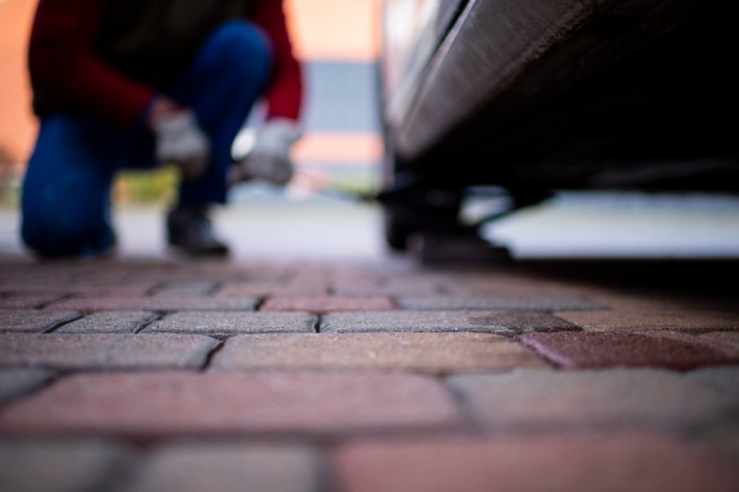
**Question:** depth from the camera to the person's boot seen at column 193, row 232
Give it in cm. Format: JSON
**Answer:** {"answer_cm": 164.4}

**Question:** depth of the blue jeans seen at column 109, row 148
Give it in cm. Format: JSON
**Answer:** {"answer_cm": 161.3}

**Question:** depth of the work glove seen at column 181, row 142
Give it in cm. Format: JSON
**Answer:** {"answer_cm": 147.0}

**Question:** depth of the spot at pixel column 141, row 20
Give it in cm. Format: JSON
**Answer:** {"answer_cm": 149.7}

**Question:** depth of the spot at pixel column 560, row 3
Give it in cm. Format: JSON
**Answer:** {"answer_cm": 80.3}

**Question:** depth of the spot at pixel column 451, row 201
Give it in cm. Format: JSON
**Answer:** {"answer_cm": 165.9}

